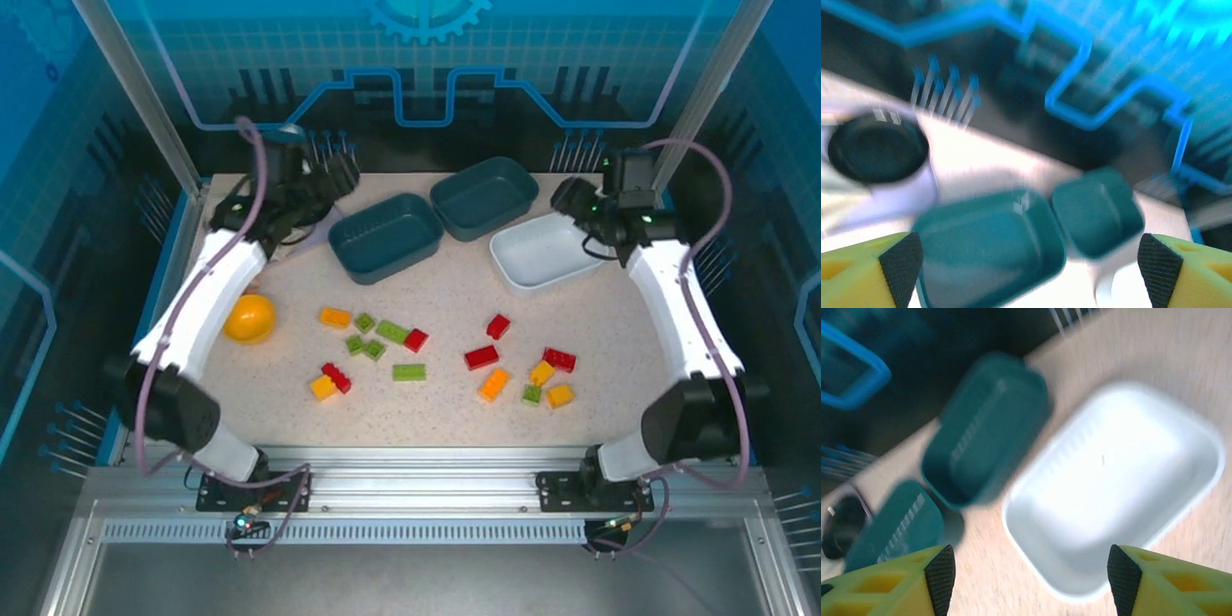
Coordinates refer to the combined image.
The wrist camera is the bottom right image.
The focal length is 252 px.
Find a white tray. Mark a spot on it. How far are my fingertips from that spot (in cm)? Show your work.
Where the fingertips would meet: at (1031, 557), depth ~ 9.3 cm
White tray: at (1014, 520), depth ~ 33.8 cm
Ahead = object depth - fingertip depth = 33.8 - 9.3 = 24.5 cm
Right of the fingertips ~ -1.9 cm
Down from the fingertips ~ 4.0 cm
Straight-line distance = sqrt(ahead**2 + right**2 + down**2) = sqrt(24.5**2 + (-1.9)**2 + 4.0**2) = 24.9 cm
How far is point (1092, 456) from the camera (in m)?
0.356
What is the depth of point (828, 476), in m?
0.596
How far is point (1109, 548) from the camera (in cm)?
31.6
